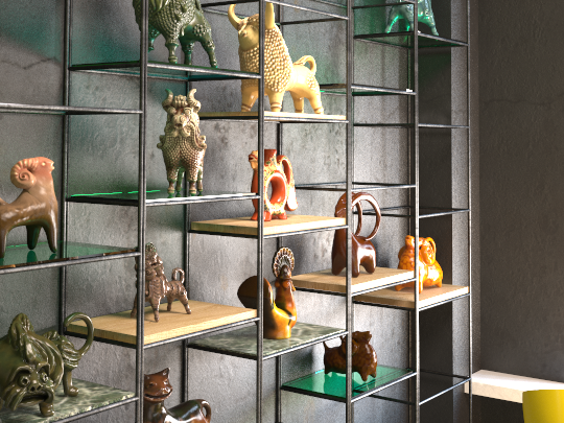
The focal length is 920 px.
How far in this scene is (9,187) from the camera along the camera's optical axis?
219cm

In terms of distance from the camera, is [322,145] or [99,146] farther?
[322,145]

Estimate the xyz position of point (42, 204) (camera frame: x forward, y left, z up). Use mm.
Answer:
(2042, 535, 14)

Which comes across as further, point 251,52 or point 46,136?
point 251,52

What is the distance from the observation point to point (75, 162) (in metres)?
2.37

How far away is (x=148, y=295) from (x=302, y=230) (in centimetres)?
59

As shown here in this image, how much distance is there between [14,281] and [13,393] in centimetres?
41

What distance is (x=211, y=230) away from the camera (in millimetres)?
2732

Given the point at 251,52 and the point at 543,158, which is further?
the point at 543,158

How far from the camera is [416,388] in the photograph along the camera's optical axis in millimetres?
3489

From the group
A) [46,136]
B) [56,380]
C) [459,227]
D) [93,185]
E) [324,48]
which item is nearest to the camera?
[56,380]

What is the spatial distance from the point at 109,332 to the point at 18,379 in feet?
1.35

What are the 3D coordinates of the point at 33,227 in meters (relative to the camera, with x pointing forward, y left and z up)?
(2.10, 0.57, -0.04)

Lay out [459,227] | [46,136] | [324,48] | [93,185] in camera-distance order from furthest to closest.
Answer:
1. [459,227]
2. [324,48]
3. [93,185]
4. [46,136]

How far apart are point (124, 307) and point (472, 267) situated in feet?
6.58

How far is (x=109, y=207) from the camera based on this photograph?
248 centimetres

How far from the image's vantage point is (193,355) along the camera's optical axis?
2831mm

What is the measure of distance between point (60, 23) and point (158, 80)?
408 mm

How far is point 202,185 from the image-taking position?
2.54 meters

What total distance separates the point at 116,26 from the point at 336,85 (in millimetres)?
862

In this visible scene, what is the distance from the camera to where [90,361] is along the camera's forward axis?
8.08 feet

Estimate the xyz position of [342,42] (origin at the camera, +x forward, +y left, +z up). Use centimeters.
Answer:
(349, -23, 64)

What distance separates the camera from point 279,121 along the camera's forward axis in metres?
3.14
